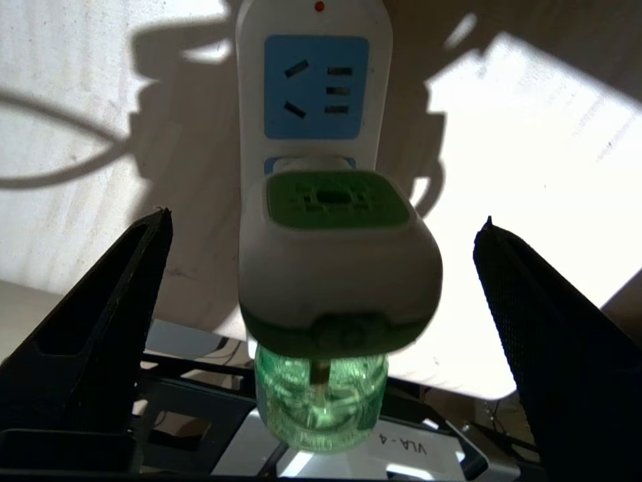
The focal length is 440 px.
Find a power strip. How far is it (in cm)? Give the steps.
Pixel: (311, 44)
Edge pixels: (239, 101), (385, 96)
Apparent span = √((385 − 239)² + (101 − 96)²) = 146 px
Actual span ≈ 4.4 cm
Distance = focal length × actual span ÷ apparent span = 440 × 4.4 ÷ 146 = 13.3 cm
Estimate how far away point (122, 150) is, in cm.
19.6
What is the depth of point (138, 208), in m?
0.213
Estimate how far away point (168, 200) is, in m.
0.210
